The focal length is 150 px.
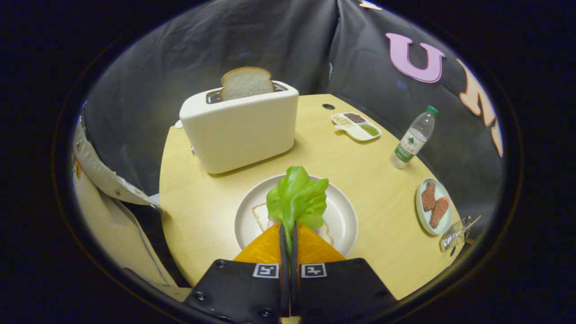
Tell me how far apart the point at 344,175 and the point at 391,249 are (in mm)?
228

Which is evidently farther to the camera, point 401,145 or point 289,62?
point 289,62

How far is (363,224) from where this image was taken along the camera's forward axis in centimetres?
24.7

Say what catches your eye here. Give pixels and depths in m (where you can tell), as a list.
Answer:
- divided condiment dish (357, 125): 0.437 m
- leafy greens (297, 195): 0.142 m
- cream toaster (241, 128): 0.221 m
- white plate (347, 216): 0.231 m
- plastic water bottle (414, 137)

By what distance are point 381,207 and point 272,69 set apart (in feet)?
2.633

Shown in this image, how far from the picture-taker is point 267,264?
0.215ft

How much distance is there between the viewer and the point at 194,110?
0.163 metres

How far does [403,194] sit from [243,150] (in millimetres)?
397

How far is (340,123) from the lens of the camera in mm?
430

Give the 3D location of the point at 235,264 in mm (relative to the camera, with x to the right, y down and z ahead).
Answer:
(-33, 64, 62)

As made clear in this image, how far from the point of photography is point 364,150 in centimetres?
38.6

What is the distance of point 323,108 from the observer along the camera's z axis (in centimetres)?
53.3

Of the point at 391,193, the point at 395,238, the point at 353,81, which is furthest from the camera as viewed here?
the point at 353,81

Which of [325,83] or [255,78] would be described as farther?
[325,83]

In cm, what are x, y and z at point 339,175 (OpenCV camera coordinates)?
(10.7, 2.1, 32.2)

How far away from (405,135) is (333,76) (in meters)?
0.576

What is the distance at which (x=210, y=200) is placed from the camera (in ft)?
0.820

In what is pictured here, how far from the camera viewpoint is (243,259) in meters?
0.074
